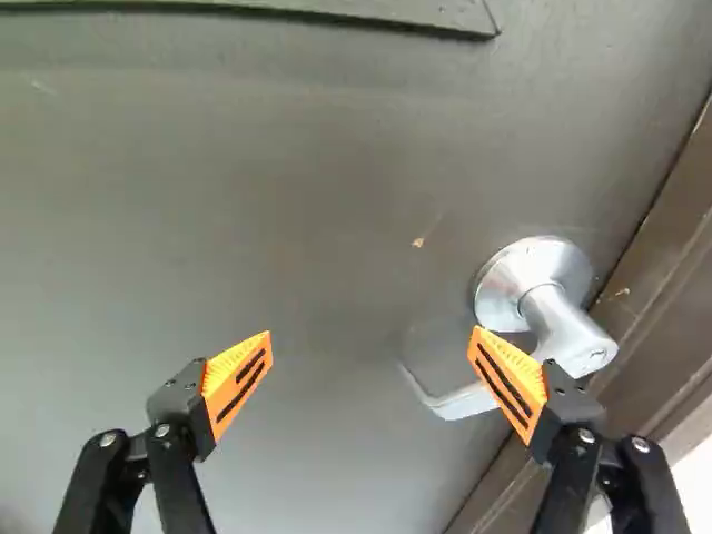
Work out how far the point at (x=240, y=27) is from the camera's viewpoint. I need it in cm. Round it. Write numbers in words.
thirteen centimetres

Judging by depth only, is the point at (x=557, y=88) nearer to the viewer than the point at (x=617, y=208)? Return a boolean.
true

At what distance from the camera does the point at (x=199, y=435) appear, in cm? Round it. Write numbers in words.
eleven centimetres

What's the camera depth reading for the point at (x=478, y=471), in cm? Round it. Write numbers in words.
thirty-four centimetres

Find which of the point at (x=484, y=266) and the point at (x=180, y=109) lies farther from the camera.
the point at (x=484, y=266)

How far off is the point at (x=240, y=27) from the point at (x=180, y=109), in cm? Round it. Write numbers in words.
five centimetres

